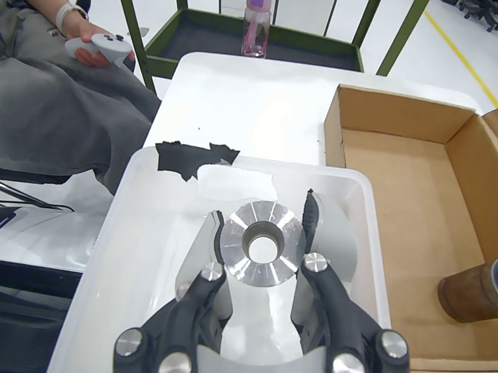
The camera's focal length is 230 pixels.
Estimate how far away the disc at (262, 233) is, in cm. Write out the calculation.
True size ≈ 4.2 cm
Opposite edges: (262, 200), (262, 286)
Apparent size = 286 - 200 = 86 px
Depth = focal length × true size / apparent size = 230 × 4.2 / 86 = 11.2 cm
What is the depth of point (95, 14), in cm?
157.1
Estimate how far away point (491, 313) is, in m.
0.195
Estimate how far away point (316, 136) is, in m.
0.352
